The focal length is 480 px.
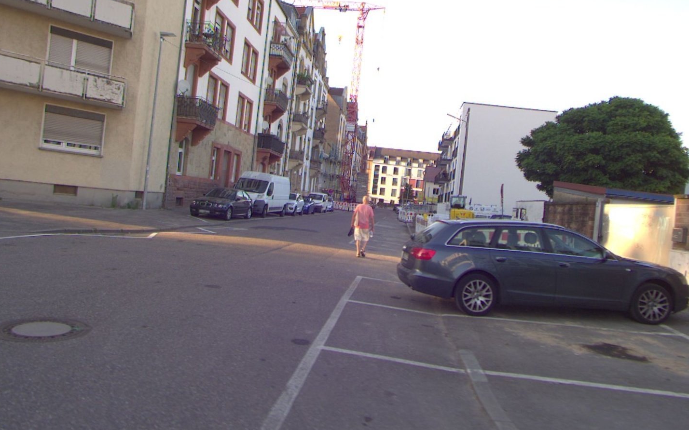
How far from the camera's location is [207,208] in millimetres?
20544

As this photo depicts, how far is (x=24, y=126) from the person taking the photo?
57.7ft

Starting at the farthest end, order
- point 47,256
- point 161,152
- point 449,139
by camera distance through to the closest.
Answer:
point 449,139 → point 161,152 → point 47,256

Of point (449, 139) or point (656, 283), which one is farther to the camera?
point (449, 139)

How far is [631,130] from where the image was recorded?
1937cm

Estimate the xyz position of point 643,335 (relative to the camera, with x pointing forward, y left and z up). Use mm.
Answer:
(6653, -4232, -1645)

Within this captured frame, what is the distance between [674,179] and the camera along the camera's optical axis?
1917 cm

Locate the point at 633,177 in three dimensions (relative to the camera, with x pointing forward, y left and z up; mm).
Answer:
(19734, -12228, 1515)

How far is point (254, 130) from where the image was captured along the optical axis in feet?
115

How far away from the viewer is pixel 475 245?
24.3 ft

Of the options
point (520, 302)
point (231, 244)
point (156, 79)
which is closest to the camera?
point (520, 302)

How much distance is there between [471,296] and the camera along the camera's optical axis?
721cm

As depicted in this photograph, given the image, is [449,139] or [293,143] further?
[449,139]

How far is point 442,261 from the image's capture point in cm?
723

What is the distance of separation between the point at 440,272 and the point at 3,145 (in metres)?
17.2

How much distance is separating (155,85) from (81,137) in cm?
381

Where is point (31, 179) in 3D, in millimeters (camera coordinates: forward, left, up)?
(17886, 11536, 1279)

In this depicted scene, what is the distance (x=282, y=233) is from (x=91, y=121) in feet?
28.5

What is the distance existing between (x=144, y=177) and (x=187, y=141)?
4.55m

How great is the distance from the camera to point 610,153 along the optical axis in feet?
62.8

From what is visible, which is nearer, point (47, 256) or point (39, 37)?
point (47, 256)

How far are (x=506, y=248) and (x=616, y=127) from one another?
560 inches

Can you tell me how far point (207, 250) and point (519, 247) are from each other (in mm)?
6669
